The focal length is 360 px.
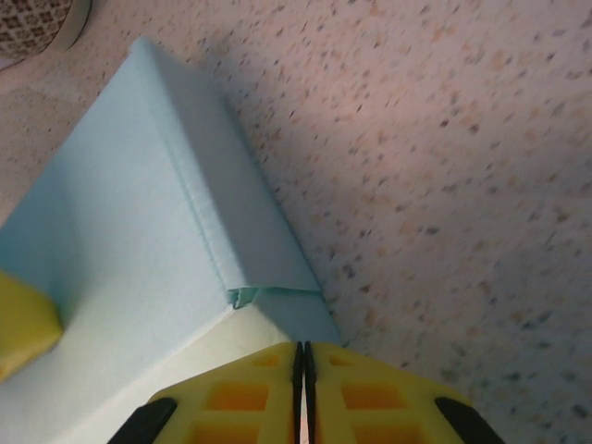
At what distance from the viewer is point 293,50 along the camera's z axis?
0.468 ft

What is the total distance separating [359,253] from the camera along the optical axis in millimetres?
115

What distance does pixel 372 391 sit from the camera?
71 mm

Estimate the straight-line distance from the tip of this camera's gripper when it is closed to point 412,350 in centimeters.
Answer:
3.2

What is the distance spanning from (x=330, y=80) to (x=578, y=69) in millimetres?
73

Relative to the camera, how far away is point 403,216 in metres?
0.109

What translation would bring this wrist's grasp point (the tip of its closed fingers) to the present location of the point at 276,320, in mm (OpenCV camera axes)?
(-7, -10, 3)

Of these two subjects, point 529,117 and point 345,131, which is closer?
point 529,117

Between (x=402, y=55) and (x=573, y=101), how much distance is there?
51 mm

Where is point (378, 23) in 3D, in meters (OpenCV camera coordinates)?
(0.028, -0.070, 0.124)

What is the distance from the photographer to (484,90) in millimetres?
102

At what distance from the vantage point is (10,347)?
0.099 m

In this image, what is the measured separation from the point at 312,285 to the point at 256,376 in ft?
0.160

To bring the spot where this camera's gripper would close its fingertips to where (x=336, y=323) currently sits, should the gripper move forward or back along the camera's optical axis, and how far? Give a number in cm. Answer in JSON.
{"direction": "forward", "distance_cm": 2.2}

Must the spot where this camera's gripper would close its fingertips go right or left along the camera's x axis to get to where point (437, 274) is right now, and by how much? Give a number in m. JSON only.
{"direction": "right", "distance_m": 0.038}

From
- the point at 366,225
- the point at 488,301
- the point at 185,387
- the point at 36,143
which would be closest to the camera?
the point at 185,387

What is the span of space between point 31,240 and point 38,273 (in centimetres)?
1.7

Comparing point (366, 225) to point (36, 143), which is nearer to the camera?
point (366, 225)

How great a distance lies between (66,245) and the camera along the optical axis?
5.34 inches

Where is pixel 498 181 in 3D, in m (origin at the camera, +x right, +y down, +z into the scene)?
(0.054, -0.012, 0.097)

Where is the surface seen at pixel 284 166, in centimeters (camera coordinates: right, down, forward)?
(-0.5, -2.2, 13.6)

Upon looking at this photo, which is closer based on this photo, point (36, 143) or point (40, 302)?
point (40, 302)

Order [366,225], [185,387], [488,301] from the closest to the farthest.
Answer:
[185,387]
[488,301]
[366,225]

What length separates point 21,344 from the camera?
0.103 meters

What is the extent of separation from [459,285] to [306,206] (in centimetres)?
5.5

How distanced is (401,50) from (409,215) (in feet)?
0.181

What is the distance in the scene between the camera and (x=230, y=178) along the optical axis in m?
0.121
